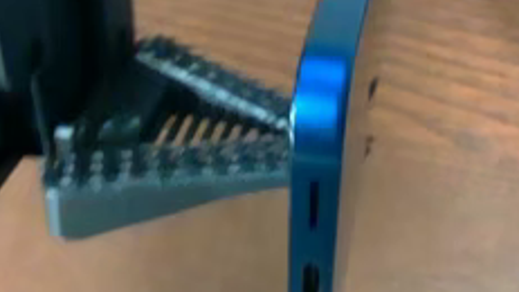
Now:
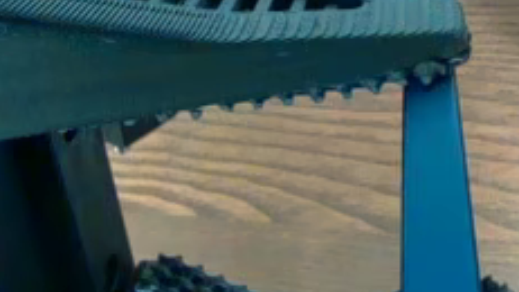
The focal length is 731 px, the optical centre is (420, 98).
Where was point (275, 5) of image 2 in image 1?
moved
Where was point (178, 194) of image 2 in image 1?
hidden
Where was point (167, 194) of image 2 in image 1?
hidden
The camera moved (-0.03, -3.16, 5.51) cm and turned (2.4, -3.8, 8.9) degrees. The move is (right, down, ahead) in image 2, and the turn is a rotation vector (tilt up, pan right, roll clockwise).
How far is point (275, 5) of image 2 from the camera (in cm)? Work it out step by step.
Match in image 1: it moved, so can't triangulate
Estimated depth ~ 10.1 cm
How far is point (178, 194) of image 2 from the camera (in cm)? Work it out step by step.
Match in image 1: hidden, so can't triangulate
Estimated depth ~ 47.3 cm
